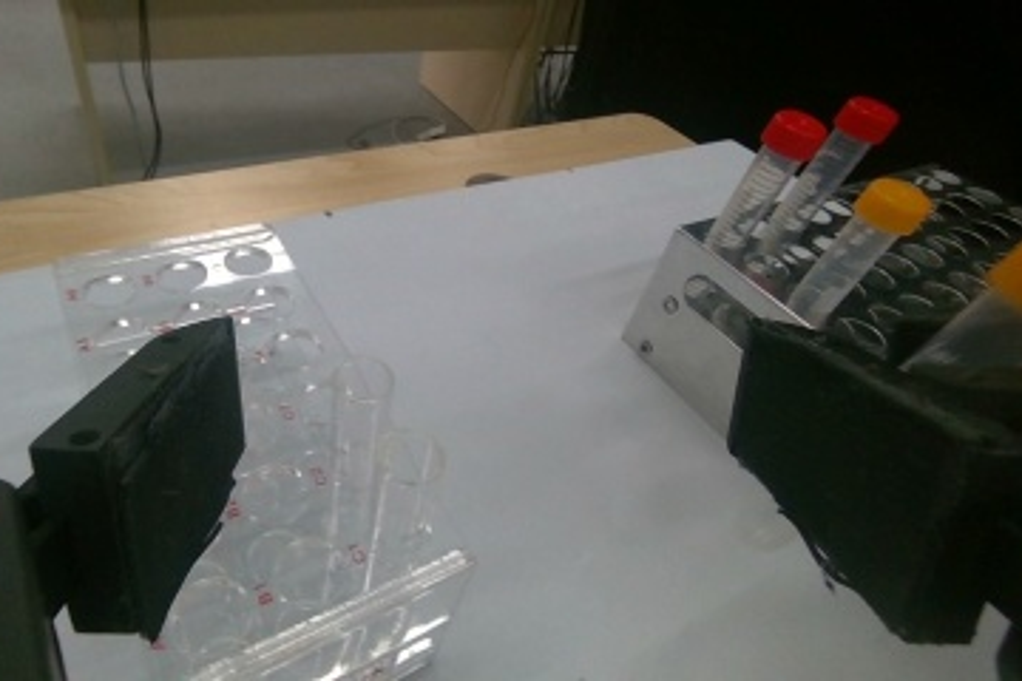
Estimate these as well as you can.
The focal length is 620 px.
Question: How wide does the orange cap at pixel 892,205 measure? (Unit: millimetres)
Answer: around 22 millimetres

